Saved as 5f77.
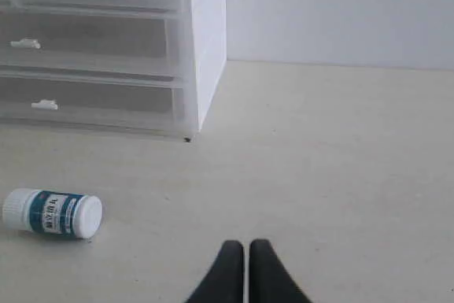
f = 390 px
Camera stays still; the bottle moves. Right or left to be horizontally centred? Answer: Right.
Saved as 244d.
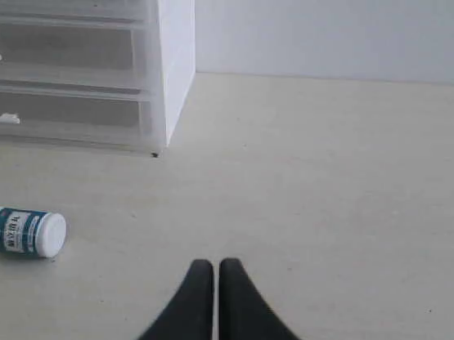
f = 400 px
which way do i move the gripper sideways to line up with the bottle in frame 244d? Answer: Left.
